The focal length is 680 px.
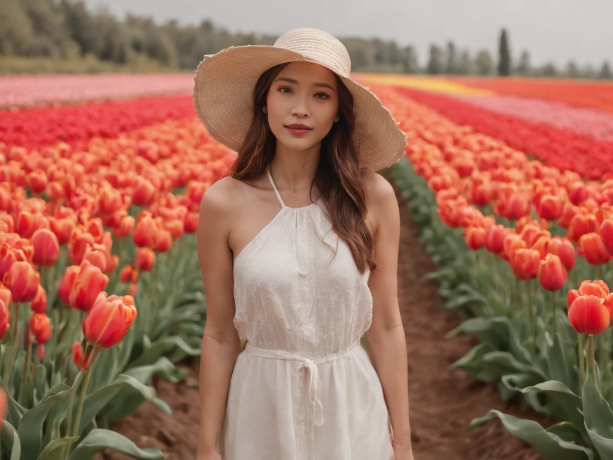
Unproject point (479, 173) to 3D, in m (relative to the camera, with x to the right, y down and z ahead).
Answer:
(1.27, -0.42, 4.94)

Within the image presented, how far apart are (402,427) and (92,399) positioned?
1106 millimetres

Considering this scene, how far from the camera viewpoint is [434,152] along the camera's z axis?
22.3 ft

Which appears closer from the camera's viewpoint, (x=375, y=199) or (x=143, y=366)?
(x=375, y=199)

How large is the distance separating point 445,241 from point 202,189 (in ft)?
9.43

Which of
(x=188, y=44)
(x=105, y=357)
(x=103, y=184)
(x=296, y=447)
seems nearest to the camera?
(x=296, y=447)

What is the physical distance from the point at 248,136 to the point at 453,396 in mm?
2512

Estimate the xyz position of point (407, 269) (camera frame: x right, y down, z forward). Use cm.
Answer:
(99, 39, 663)

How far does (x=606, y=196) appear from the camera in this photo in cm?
348

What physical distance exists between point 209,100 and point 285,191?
1.39ft

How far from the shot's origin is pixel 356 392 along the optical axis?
197cm

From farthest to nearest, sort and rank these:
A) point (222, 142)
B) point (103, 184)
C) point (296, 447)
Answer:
1. point (103, 184)
2. point (222, 142)
3. point (296, 447)

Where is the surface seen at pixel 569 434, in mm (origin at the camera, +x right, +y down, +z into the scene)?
(1041, 809, 2654)

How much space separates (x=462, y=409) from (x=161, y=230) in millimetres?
1932

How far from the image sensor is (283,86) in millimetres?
1914

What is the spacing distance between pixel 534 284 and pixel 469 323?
27.9 inches

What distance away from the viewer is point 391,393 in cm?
203

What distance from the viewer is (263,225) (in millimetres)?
1945

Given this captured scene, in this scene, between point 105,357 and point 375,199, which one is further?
point 105,357

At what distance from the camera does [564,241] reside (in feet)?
9.15

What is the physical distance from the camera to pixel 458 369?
4.29 meters

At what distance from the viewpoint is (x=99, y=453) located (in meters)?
2.88

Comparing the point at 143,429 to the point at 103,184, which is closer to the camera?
the point at 143,429
